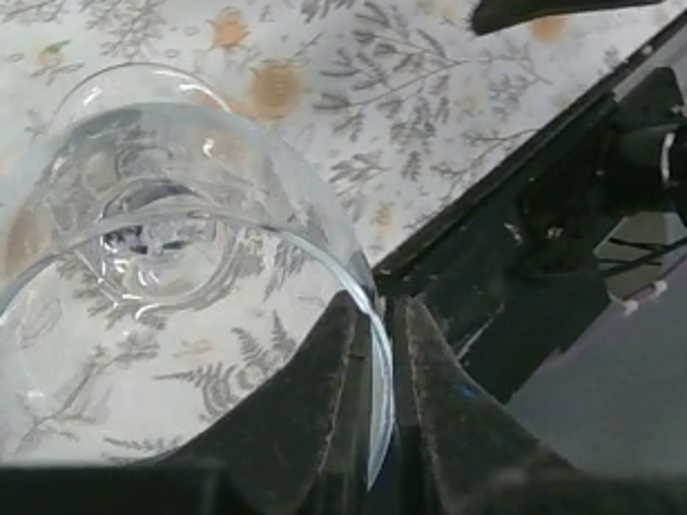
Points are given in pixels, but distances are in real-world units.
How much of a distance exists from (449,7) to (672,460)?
15.94 inches

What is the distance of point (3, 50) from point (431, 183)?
9.82 inches

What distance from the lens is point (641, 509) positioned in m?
0.033

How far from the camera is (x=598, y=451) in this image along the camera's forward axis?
62.8cm

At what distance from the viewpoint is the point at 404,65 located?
1.643ft

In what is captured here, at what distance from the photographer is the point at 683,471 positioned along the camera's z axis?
69.6 centimetres

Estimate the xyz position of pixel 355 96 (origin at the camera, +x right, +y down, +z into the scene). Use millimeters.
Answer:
(7, -89, 481)

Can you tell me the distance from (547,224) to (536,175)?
1.33 inches

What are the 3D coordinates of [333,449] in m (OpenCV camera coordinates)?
(-0.001, 0.018, 0.083)

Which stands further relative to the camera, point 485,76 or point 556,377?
point 556,377

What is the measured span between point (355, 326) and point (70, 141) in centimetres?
29.1

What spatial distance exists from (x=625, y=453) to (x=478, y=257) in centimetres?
21.8

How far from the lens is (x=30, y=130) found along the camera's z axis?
0.379m

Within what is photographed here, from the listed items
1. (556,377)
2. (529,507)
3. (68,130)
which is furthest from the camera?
(556,377)

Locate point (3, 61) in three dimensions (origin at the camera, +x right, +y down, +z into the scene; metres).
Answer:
(-0.142, -0.083, 0.370)

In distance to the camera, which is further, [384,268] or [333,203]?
[384,268]

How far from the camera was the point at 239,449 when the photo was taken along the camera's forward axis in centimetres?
8.2

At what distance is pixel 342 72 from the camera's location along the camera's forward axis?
1.556 ft

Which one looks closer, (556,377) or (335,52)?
(335,52)

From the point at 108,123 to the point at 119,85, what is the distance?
0.065 ft

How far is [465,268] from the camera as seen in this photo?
0.542 meters

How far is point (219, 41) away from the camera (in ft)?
1.408

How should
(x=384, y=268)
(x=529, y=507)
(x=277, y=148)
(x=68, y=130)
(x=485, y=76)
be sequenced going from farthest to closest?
(x=485, y=76) > (x=384, y=268) > (x=277, y=148) > (x=68, y=130) > (x=529, y=507)
